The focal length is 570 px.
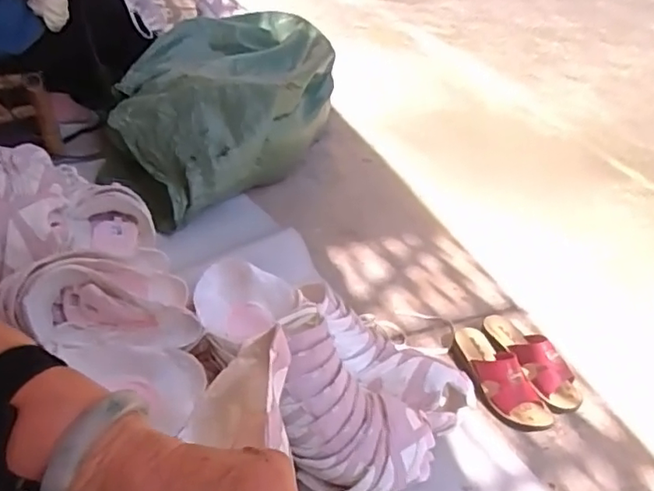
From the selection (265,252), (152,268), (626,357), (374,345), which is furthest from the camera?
(626,357)

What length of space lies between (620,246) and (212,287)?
120.7 centimetres

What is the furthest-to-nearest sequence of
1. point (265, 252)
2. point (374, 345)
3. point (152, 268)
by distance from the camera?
point (265, 252) → point (374, 345) → point (152, 268)

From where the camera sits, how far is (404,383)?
0.859 m

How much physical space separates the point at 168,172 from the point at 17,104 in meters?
0.442

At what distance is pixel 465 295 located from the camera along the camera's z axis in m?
1.223

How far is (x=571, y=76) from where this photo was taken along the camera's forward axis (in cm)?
240.6

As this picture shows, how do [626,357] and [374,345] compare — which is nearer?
[374,345]

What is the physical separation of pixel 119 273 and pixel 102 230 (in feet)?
1.219

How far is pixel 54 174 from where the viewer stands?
3.893 ft

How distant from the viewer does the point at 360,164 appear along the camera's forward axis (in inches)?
63.33

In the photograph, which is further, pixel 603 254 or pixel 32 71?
pixel 603 254

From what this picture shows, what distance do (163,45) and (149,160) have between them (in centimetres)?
35.4

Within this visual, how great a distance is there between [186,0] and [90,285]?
90.20 inches

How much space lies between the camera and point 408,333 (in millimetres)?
1118

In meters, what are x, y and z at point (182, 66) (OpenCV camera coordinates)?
(-0.340, -0.421, 1.343)

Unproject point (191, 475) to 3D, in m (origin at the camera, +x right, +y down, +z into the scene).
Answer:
(-0.058, 0.098, 0.243)

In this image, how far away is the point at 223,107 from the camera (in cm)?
128.9

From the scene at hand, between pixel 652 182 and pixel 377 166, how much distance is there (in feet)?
2.789

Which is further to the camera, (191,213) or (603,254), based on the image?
(603,254)

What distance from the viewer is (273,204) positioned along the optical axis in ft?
4.688

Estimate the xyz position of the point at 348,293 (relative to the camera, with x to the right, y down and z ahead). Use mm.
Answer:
(45, 100, 1196)

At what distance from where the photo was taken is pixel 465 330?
109.4cm
